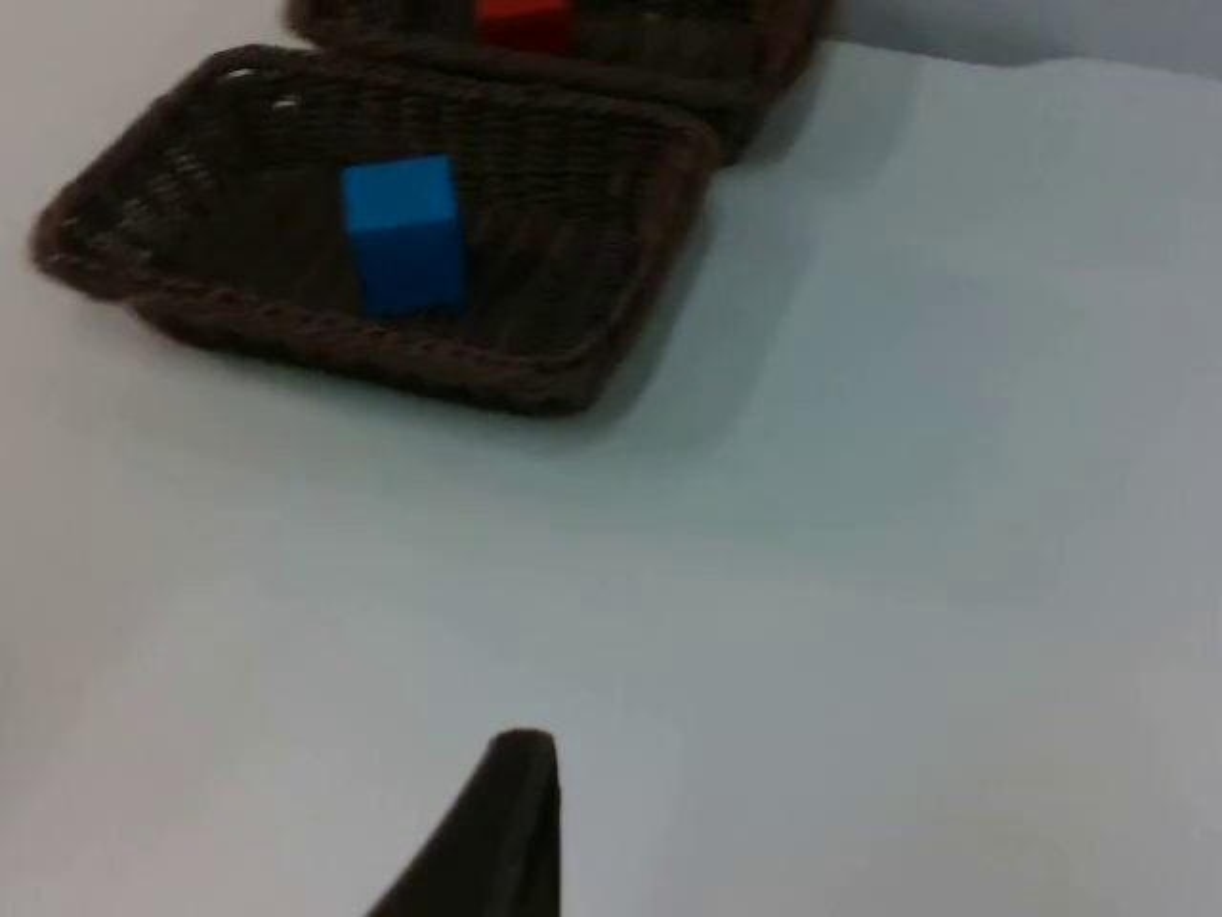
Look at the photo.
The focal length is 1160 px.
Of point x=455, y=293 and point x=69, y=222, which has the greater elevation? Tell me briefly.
The one that's higher is point x=69, y=222.

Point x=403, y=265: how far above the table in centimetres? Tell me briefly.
Measured up from the table, point x=403, y=265 is at 4.1 centimetres.

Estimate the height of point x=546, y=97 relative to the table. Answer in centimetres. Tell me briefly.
Measured up from the table, point x=546, y=97 is at 6.3 centimetres.

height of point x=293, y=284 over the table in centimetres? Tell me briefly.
Relative to the table, the height of point x=293, y=284 is 1.5 centimetres.

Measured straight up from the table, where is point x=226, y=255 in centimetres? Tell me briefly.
Measured up from the table, point x=226, y=255 is at 1.6 centimetres.

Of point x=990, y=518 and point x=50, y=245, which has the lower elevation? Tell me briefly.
Of point x=990, y=518 and point x=50, y=245, point x=990, y=518 is lower.

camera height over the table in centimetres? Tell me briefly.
The camera is 38.6 centimetres above the table.

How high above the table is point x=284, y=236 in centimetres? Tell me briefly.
Relative to the table, the height of point x=284, y=236 is 1.5 centimetres.

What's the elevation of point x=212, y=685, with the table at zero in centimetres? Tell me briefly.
Point x=212, y=685 is 0.0 centimetres above the table.

